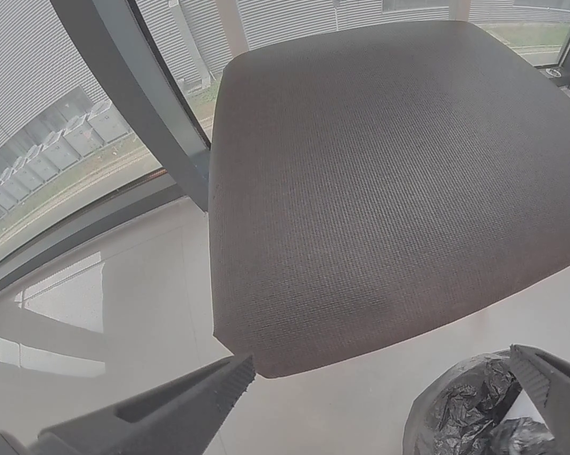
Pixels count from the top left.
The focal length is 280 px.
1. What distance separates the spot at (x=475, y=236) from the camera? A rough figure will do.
About 14 centimetres.
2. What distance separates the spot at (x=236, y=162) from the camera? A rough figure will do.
About 23 centimetres.
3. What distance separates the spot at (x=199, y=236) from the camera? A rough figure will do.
About 75 centimetres.
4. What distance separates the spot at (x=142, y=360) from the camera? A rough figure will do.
About 62 centimetres.
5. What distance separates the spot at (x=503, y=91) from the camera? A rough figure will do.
About 19 centimetres.
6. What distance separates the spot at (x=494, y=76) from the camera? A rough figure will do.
About 20 centimetres.
